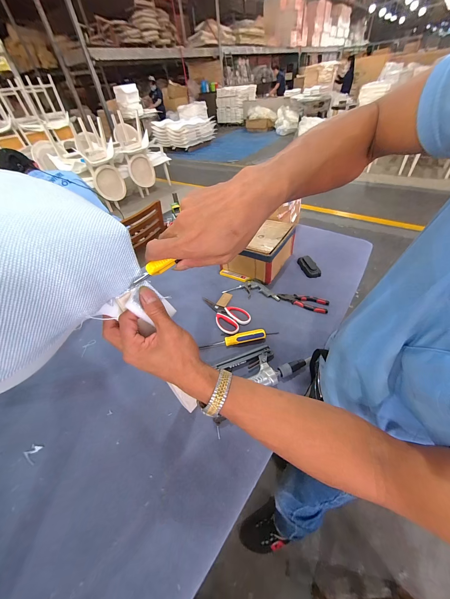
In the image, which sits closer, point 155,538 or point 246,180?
point 246,180

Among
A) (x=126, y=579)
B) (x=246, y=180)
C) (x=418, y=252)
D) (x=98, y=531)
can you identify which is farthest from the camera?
(x=98, y=531)

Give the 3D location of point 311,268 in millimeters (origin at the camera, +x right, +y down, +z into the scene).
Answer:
(314, -112, 813)

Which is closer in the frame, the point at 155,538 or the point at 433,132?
the point at 433,132

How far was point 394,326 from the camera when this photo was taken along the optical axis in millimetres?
262

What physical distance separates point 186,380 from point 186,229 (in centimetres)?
16.7

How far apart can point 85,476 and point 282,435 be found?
45.0 cm

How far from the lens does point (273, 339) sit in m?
0.643

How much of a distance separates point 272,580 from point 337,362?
3.290 feet

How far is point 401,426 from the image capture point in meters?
0.299

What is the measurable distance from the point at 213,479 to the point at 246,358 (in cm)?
25.9

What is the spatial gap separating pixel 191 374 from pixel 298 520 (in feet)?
2.227

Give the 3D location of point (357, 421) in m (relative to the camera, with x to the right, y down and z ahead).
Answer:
(0.152, 0.141, 0.259)

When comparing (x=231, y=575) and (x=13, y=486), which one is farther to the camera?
(x=231, y=575)

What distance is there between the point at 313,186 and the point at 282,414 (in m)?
0.275

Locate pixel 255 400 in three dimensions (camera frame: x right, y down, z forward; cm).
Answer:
(3.6, 11.9, 26.4)

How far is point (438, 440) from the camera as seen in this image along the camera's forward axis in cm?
21.6

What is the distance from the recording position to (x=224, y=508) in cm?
41.1

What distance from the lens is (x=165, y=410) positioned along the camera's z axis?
1.735 ft

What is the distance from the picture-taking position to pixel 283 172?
9.19 inches

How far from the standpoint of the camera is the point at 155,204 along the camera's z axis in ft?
4.518

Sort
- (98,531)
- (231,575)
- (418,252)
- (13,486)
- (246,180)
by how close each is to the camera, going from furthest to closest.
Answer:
(231,575), (13,486), (98,531), (418,252), (246,180)

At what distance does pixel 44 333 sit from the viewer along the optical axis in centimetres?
20.9
